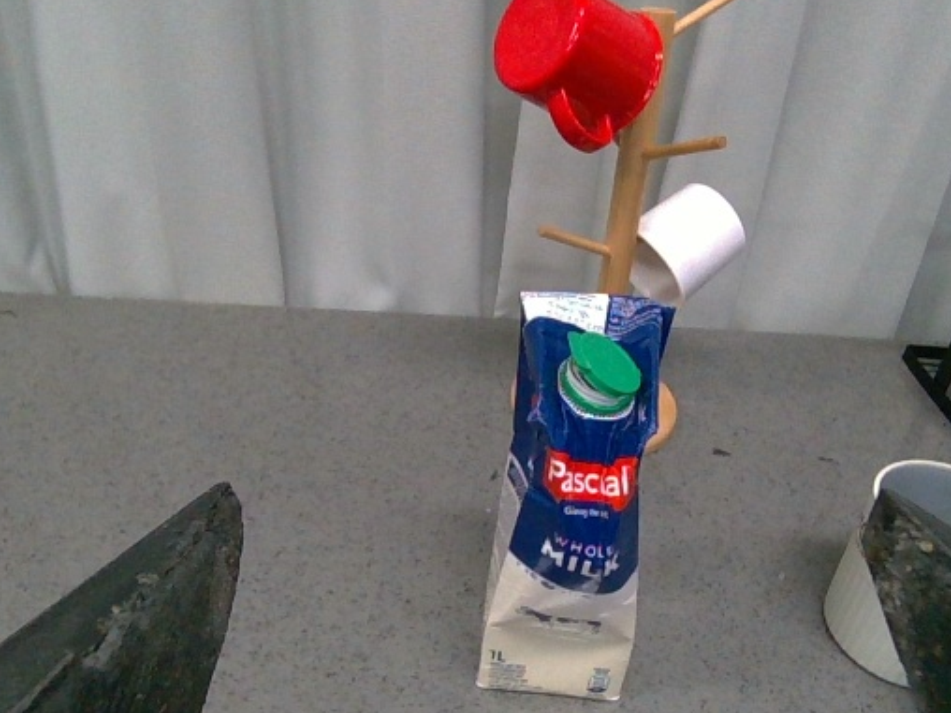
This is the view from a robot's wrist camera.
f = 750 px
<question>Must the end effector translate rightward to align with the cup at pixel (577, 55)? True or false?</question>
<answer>true</answer>
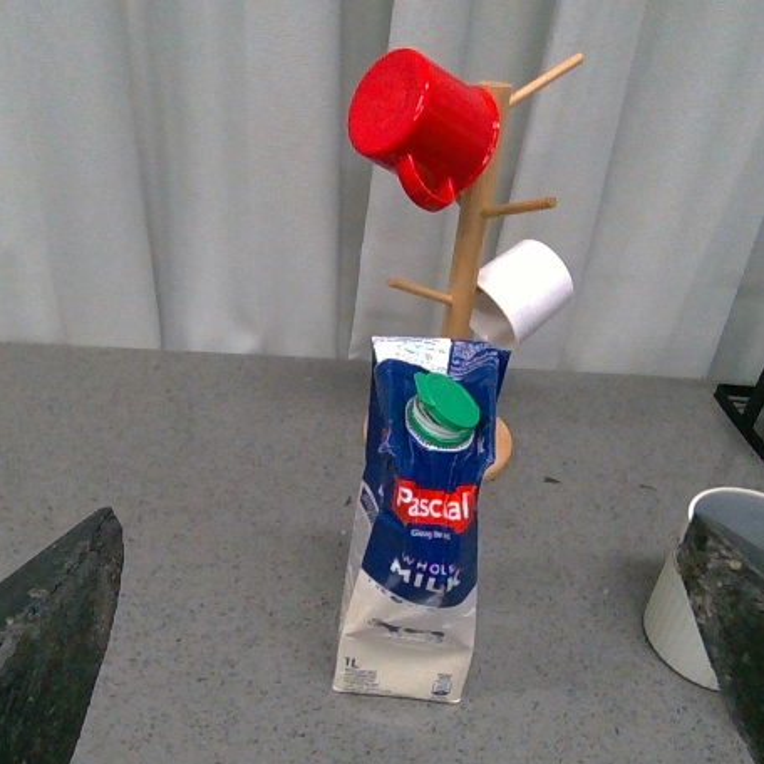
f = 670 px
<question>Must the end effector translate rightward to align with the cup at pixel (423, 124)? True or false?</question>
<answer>true</answer>
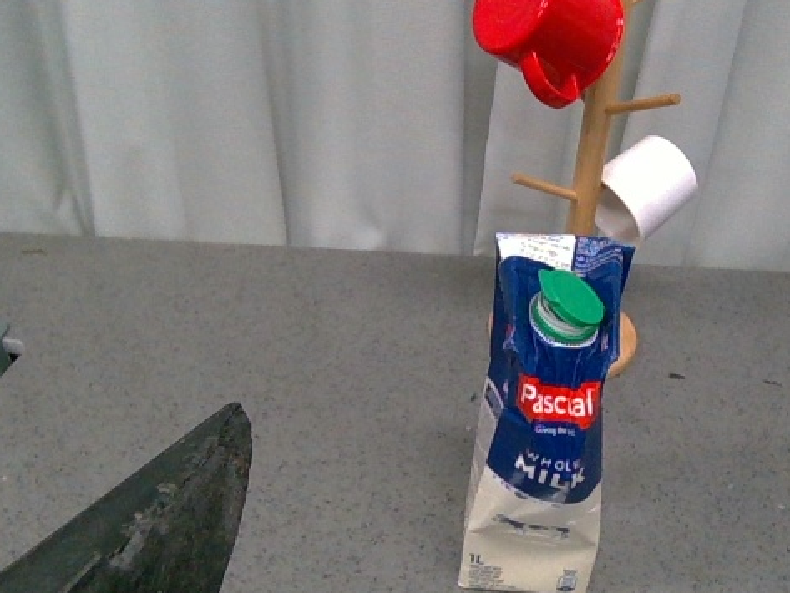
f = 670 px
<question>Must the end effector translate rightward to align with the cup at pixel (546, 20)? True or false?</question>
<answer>true</answer>
